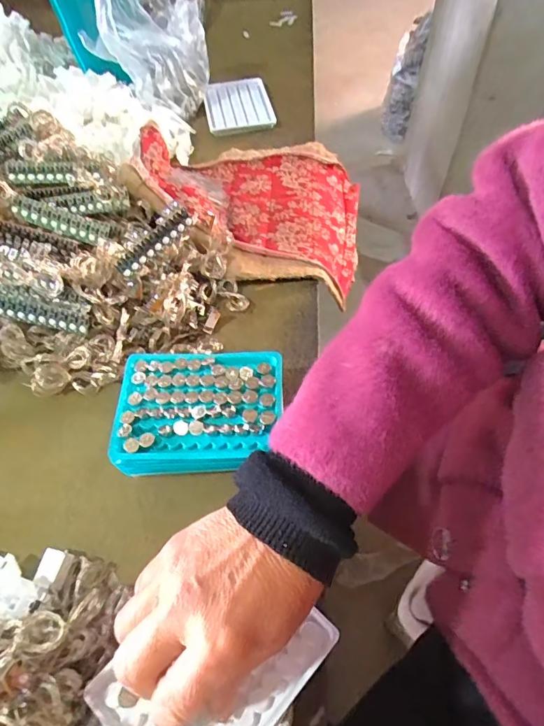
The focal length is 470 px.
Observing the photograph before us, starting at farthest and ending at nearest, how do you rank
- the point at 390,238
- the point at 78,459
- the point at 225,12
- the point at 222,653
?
the point at 390,238
the point at 225,12
the point at 78,459
the point at 222,653

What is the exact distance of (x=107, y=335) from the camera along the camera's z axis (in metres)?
0.449

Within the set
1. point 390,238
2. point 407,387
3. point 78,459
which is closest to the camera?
point 407,387

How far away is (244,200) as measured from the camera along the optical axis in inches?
22.62

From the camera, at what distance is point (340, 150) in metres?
1.855

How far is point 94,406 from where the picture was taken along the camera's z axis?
1.421ft

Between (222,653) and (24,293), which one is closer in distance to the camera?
(222,653)

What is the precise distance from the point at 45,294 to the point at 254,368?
0.213 metres

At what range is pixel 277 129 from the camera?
678mm

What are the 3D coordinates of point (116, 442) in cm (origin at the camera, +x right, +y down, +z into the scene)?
(-11.9, 6.0, 35.6)

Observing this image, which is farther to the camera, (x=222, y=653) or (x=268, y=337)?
(x=268, y=337)

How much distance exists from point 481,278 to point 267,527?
0.186 m

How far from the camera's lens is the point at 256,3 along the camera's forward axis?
2.969ft

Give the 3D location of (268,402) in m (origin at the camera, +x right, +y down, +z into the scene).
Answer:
(-0.003, 0.031, 0.371)

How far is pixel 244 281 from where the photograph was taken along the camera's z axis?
19.49 inches

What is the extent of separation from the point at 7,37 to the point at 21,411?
703 mm

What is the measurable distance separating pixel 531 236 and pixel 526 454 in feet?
0.445

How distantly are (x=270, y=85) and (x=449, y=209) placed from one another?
56.3cm

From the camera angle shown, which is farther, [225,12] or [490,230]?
[225,12]

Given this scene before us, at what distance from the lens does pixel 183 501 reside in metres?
0.377

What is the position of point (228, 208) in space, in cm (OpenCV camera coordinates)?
(-5.2, -18.8, 56.9)

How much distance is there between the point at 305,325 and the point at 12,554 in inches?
12.44

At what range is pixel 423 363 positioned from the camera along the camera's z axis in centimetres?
26.5
